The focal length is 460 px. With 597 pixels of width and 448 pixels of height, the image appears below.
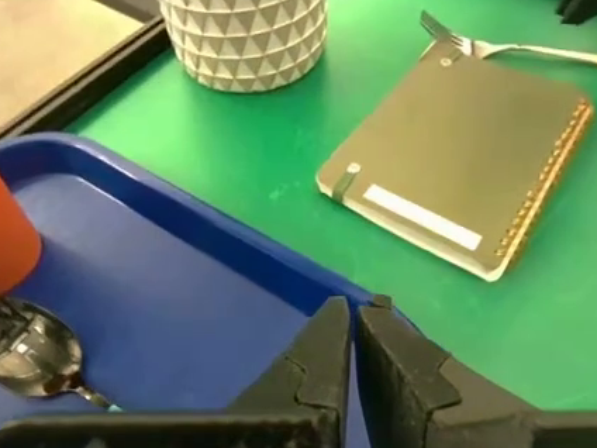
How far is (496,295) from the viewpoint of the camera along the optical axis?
0.253 m

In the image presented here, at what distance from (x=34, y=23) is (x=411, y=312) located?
2501 millimetres

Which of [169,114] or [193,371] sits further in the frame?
[169,114]

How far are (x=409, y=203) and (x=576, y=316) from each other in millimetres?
111

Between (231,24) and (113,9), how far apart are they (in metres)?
2.204

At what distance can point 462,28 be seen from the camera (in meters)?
0.395

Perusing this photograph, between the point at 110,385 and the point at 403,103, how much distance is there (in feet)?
0.856

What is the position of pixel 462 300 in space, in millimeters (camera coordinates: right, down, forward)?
(92, 43, 252)

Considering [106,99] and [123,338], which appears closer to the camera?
[123,338]

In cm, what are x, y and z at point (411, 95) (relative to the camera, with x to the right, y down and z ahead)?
(8.3, -9.4, 33.4)

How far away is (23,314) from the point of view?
229 mm

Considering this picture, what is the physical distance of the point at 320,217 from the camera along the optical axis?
0.960 ft

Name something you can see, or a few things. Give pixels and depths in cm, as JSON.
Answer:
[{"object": "fork", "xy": [531, 50], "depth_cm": 36.4}]

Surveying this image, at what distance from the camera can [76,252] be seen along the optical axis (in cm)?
28.8

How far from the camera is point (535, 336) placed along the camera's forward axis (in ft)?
0.779

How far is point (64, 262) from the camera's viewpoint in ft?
0.933

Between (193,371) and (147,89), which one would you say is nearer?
(193,371)

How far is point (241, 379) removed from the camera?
0.235m
